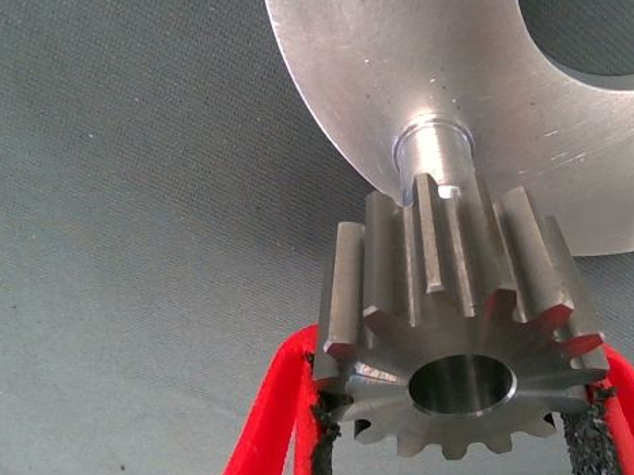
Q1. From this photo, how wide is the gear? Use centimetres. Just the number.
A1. 3.9

